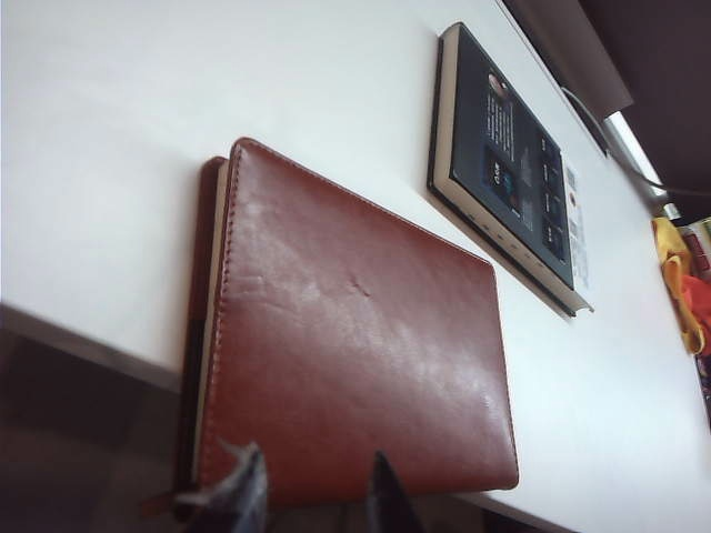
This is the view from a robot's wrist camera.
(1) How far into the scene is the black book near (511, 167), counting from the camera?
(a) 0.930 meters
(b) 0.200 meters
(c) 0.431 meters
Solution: c
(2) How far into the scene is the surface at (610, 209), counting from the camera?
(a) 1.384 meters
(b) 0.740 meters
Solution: b
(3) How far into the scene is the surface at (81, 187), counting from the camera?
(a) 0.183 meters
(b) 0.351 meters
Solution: a
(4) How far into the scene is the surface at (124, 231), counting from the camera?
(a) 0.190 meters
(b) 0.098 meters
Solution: a
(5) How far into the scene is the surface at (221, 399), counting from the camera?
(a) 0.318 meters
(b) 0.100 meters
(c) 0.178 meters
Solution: c
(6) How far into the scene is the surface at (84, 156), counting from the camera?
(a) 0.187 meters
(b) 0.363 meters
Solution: a
